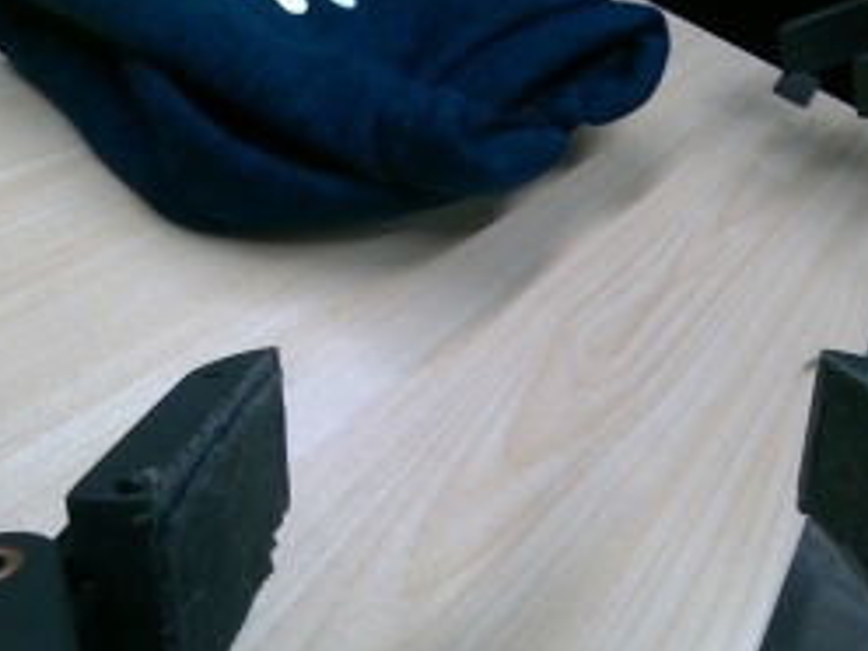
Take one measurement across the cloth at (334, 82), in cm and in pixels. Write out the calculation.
Physical span ≈ 20.7 cm
Opposite edges: (33, 82), (656, 82)
Span in the image = 656 - 33 = 623 px
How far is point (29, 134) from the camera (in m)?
0.223
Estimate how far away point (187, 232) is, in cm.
21.2
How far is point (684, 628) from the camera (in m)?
0.168
